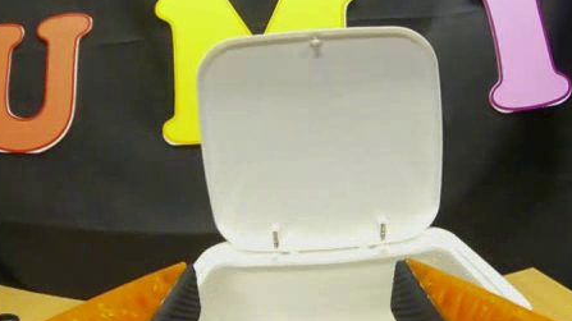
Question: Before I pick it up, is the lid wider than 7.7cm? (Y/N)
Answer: Y

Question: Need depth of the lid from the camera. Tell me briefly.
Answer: In camera coordinates, the lid has a depth of 29.4cm.

